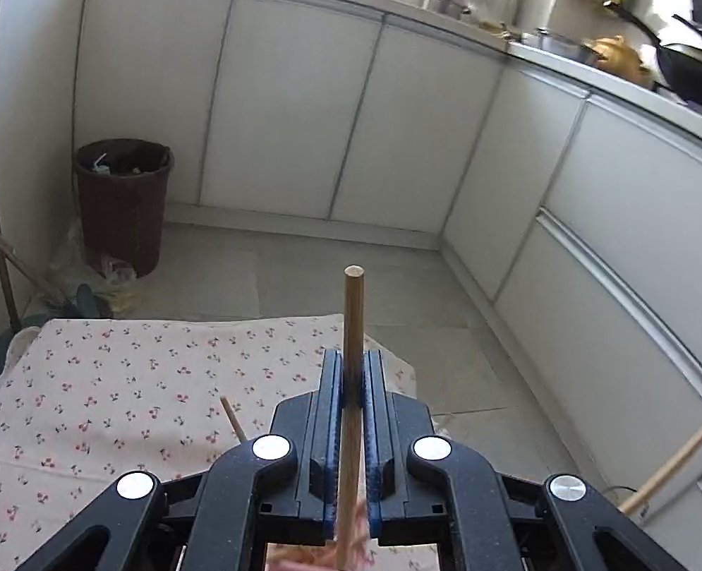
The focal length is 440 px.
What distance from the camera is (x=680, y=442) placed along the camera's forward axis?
58.6cm

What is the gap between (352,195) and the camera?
1324 millimetres

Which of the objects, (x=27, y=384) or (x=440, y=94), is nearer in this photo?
(x=27, y=384)

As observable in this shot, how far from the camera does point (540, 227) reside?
3.329 ft

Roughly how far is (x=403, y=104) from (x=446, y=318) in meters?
0.635

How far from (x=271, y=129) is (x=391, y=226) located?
517mm

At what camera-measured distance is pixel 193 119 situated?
41.63 inches

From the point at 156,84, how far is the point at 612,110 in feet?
3.651

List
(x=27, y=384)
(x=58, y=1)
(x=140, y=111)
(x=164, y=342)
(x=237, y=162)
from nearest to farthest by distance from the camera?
(x=27, y=384) → (x=164, y=342) → (x=58, y=1) → (x=140, y=111) → (x=237, y=162)

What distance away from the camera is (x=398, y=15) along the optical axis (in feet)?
3.280

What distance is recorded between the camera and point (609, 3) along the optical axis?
27.54 inches

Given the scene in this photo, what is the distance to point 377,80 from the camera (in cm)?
110.8

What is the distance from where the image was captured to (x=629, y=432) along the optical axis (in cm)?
70.8

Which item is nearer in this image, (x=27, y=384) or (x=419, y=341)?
(x=27, y=384)

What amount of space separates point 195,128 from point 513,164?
88.2 cm

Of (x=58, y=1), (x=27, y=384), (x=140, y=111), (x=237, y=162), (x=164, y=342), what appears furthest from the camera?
(x=237, y=162)

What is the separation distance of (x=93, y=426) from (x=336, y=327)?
1.276 feet

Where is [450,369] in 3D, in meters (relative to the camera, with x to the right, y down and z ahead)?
(0.251, 0.214, 1.073)

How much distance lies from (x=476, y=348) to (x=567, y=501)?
1.151 meters

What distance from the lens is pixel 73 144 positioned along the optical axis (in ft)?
3.269

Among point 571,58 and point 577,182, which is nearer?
point 577,182

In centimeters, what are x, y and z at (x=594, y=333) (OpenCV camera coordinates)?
(52.4, 11.1, 83.4)

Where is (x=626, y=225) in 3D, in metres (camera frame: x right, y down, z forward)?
(0.564, -0.115, 0.759)
